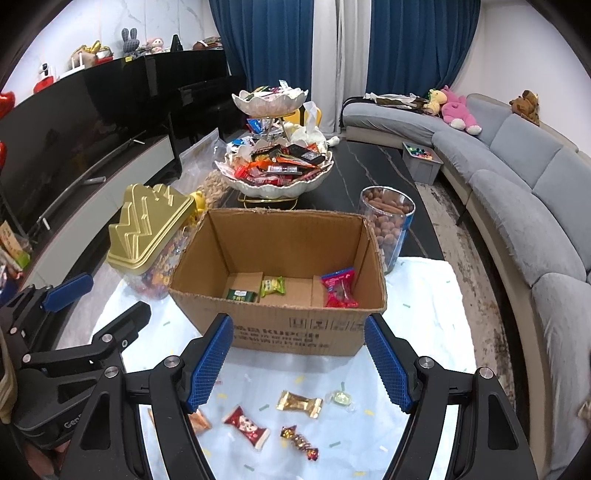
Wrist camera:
**How much distance separates the camera from the point at (362, 172) in centimeters? Answer in JSON.**
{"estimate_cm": 72.3}

**The point at (367, 214) nearer to the lens than the point at (468, 305)? Answer in JSON.**
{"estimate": true}

**farther from camera: the point at (377, 392) or the point at (241, 88)? Answer in JSON.**
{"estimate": "point at (241, 88)"}

**How far does the point at (200, 244) lie from the point of view of this shot in centimeters? Answer in JSON.**
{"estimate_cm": 29.8}

**In this picture, how far from the camera is the point at (336, 396) in centimeters? Answer in JSON.**
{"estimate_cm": 26.5}

**Could you work out the distance between the point at (336, 396) and the point at (241, 88) in centimeters? Answer in JSON.**
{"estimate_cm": 268.9}

**Tell me how far it is between the point at (377, 392) and the point at (367, 214). (Unit: centimeters) Answer in JSON.**
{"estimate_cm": 27.4}

